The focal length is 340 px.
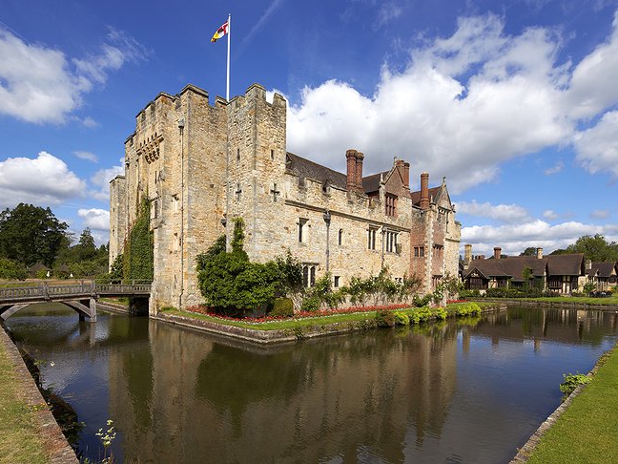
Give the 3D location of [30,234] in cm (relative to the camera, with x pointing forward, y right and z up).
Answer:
(7071, -5694, -47)

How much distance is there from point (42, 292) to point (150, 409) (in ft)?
50.7

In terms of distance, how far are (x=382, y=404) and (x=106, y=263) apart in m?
65.2

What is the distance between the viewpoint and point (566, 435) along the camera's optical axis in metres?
6.06

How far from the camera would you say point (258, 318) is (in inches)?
752

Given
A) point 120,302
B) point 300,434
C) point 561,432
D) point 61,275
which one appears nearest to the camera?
point 561,432

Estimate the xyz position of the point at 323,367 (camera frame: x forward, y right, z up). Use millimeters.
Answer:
(12551, 543, -4933)

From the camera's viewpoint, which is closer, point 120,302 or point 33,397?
point 33,397

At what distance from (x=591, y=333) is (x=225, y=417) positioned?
24.0 metres

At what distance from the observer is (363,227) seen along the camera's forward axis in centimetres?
2617

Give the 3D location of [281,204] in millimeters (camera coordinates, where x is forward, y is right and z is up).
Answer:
(20941, -1653, 1664)

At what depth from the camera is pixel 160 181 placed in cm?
2454

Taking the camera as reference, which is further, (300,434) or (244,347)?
(244,347)

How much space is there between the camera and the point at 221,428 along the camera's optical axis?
302 inches

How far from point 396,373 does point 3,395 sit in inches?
413

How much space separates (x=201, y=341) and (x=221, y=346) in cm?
157

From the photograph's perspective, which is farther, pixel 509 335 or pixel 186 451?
pixel 509 335

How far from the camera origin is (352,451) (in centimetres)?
687

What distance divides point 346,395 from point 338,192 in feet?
53.0

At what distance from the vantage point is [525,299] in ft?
142

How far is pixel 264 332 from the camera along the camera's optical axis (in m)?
15.5

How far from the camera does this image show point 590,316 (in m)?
30.9

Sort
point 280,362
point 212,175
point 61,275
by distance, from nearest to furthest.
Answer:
point 280,362
point 212,175
point 61,275
